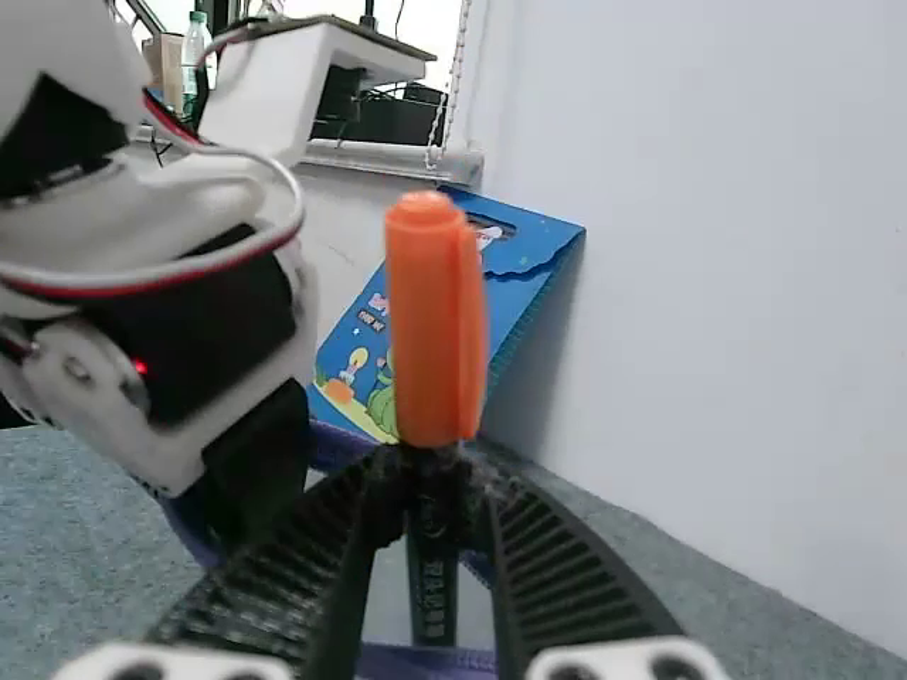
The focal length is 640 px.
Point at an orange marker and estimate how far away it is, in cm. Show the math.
Position in the image: (432, 318)
Endpoints: (430, 192), (446, 445)
Size in pixels = √((446 - 430)² + (445 - 192)²) = 254 px
Actual size ≈ 4.6 cm
Distance = focal length · actual size / size in pixels = 640 · 4.6 / 254 = 11.6 cm
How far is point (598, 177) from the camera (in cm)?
52.6
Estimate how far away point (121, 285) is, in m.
0.092
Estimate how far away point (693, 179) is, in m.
0.471
